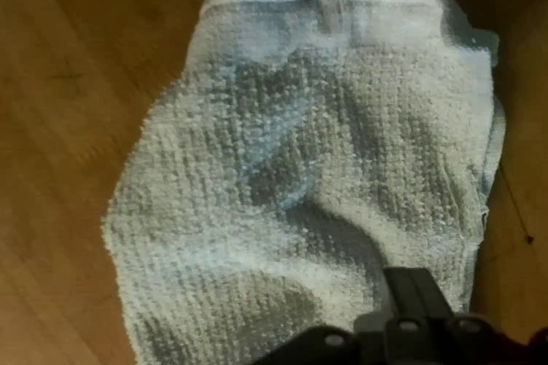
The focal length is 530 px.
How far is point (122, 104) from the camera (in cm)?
23.7
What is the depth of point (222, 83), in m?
0.203
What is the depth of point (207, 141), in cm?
20.7
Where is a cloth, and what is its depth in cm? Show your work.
Location: (307, 178)
Edges: (108, 212), (502, 115)
Apparent size = √((502 - 108)² + (212 - 115)²) = 406 px
Actual size ≈ 18.1 cm
Depth = focal length × actual size / apparent size = 530 × 18.1 / 406 = 23.6 cm
